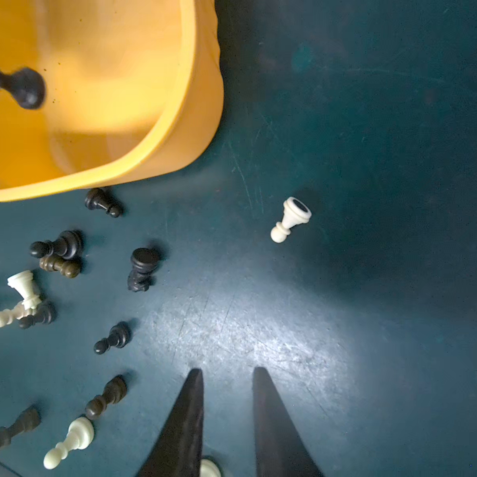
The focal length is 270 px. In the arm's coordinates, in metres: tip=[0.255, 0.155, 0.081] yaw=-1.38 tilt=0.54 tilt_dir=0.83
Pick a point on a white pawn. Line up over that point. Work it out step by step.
White pawn: pixel (298, 214)
Where the gripper would land: (261, 318)
Error right in the image ≈ 0.022 m
Error up in the image ≈ 0.060 m
Image right, in the arm's axes = (cos(yaw), sin(yaw)) = (cos(-1.38), sin(-1.38)) = (0.190, -0.982)
Image up, in the arm's axes = (-sin(yaw), cos(yaw)) = (0.982, 0.190)
Move = error right × image right + error up × image up = 0.022 × (0.190, -0.982) + 0.060 × (0.982, 0.190) = (0.063, -0.010) m
Goal = tip + move = (0.255, 0.155) + (0.063, -0.010) = (0.318, 0.145) m
Length of the move = √(0.063² + (-0.010)²) = 0.064 m
Lined up to begin with (within 0.02 m)? 0.064 ≥ 0.02, so no
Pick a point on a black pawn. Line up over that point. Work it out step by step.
Black pawn: pixel (117, 338)
Where the gripper would land: (261, 318)
Error right in the image ≈ -0.103 m
Error up in the image ≈ -0.024 m
Image right, in the arm's axes = (cos(yaw), sin(yaw)) = (cos(-1.38), sin(-1.38)) = (0.190, -0.982)
Image up, in the arm's axes = (-sin(yaw), cos(yaw)) = (0.982, 0.190)
Move = error right × image right + error up × image up = -0.103 × (0.190, -0.982) + (-0.024) × (0.982, 0.190) = (-0.043, 0.097) m
Goal = tip + move = (0.255, 0.155) + (-0.043, 0.097) = (0.212, 0.252) m
Length of the move = √((-0.043)² + 0.097²) = 0.106 m
Lined up to begin with (within 0.02 m)? 0.106 ≥ 0.02, so no
